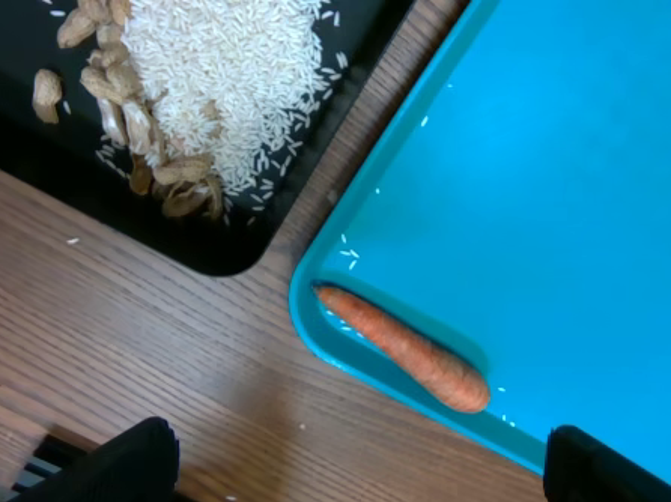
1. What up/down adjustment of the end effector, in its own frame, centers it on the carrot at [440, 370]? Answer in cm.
The up/down offset of the carrot at [440, 370] from the tool axis, in gripper coordinates, is 10.6 cm down.
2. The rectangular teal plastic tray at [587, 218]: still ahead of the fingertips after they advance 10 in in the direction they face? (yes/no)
No
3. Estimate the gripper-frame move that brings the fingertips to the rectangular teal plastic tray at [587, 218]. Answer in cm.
The gripper should go 12.9 cm right, 2.4 cm down and 19.5 cm forward.
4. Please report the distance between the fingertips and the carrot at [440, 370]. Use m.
Estimated at 0.199 m.
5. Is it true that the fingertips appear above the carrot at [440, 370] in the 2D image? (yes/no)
No.
